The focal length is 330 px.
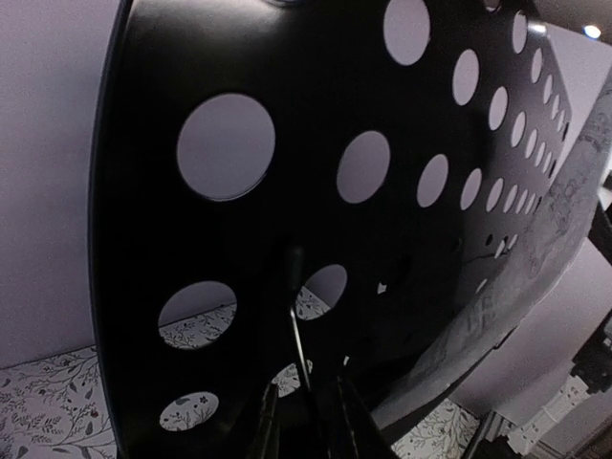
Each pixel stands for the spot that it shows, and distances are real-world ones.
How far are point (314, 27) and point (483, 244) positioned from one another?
7.38 inches

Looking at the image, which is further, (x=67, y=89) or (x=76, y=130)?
(x=76, y=130)

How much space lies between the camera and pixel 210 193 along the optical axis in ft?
0.21

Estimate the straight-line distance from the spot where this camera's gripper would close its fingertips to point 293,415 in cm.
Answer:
5.6

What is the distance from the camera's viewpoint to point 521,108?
15.1 cm

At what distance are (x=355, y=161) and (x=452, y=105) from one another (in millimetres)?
52

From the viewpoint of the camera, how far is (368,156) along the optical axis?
8.9 cm

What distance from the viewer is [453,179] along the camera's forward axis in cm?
12.8

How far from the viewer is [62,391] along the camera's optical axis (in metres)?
0.47

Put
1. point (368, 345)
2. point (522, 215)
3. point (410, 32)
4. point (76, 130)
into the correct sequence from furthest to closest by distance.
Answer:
point (76, 130), point (522, 215), point (368, 345), point (410, 32)

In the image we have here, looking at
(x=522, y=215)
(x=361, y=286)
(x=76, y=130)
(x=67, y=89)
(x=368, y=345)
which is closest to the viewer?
(x=361, y=286)

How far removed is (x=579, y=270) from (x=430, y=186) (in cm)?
69.0

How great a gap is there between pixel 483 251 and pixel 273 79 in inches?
7.81

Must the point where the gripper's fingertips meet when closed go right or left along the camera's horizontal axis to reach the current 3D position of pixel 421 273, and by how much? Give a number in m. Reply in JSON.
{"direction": "right", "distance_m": 0.056}

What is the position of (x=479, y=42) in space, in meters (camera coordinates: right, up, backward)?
(0.068, 0.070, -0.099)

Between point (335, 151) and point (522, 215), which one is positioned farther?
point (522, 215)

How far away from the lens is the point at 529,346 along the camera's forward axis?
60.8 centimetres

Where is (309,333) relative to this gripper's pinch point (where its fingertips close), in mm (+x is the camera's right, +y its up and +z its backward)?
(2, 14, -16)

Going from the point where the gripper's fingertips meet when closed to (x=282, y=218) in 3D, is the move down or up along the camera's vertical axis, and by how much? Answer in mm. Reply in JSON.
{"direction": "up", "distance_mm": 53}

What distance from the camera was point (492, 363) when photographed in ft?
2.20

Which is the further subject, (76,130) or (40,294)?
(40,294)

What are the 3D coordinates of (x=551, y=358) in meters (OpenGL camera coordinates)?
(0.586, -0.314, -0.572)

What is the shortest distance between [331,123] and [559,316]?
0.78m

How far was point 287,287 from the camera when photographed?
9.1 cm

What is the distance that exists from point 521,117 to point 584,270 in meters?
0.62

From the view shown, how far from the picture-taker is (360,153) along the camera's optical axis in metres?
0.09

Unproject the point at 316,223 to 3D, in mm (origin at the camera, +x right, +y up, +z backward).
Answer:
(3, 1, -88)
